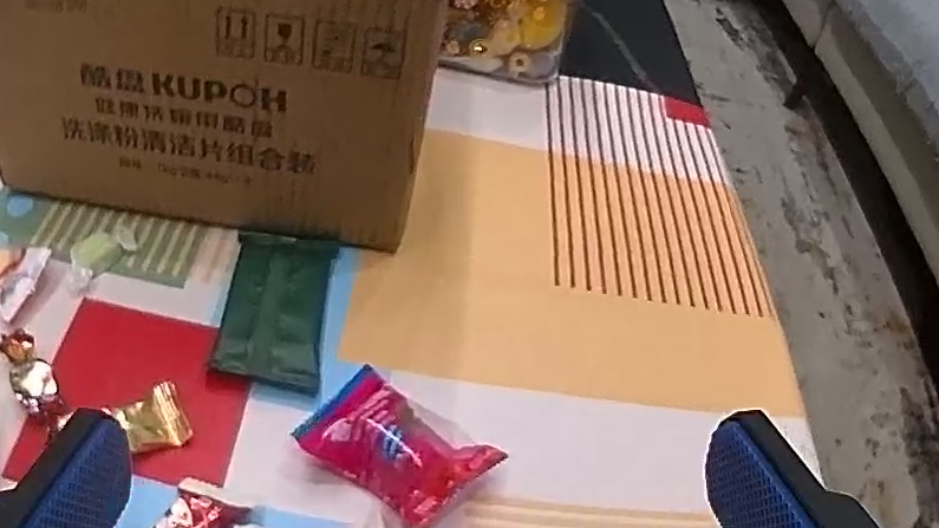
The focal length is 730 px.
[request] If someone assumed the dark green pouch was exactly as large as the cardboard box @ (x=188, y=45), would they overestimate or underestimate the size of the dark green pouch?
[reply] overestimate
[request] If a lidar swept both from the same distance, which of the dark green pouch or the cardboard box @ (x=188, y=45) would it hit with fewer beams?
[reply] the dark green pouch
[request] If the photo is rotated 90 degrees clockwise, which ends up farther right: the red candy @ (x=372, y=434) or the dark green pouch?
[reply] the dark green pouch
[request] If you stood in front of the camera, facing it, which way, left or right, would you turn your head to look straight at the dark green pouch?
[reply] right
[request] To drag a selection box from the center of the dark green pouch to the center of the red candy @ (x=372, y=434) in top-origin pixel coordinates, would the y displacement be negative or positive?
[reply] positive
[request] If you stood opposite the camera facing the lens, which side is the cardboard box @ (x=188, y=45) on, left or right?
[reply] right
